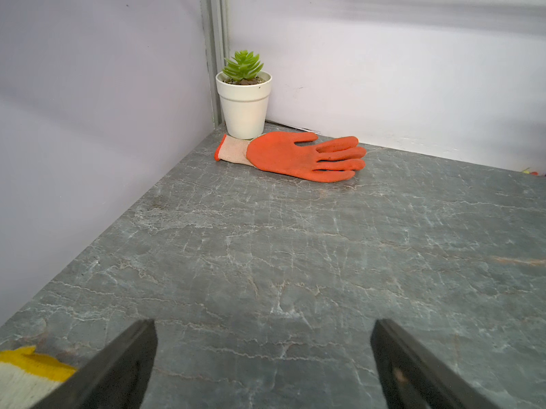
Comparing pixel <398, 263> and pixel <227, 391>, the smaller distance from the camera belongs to pixel <227, 391>.
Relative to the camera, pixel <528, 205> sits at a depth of 319mm.
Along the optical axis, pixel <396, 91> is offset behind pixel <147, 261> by 157mm.
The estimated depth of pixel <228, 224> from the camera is 269mm.
